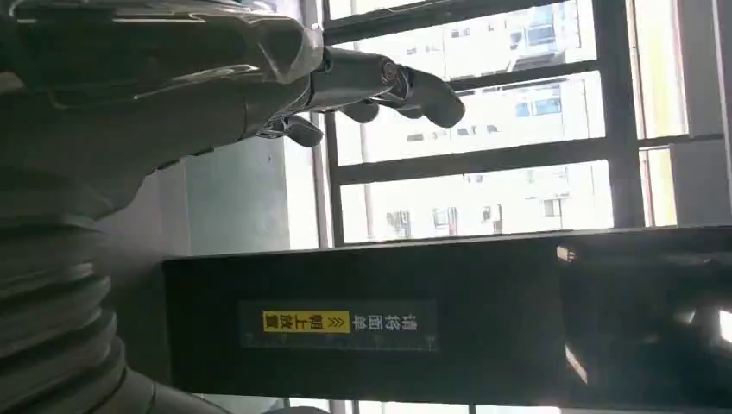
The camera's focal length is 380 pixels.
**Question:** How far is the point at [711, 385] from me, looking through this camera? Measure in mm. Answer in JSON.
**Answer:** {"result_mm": 291}

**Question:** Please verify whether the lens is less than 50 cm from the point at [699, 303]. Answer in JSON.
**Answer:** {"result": true}

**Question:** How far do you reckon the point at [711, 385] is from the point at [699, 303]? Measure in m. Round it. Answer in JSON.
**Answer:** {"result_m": 0.07}

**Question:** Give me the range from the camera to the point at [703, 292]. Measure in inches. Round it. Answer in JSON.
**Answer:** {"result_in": 11}

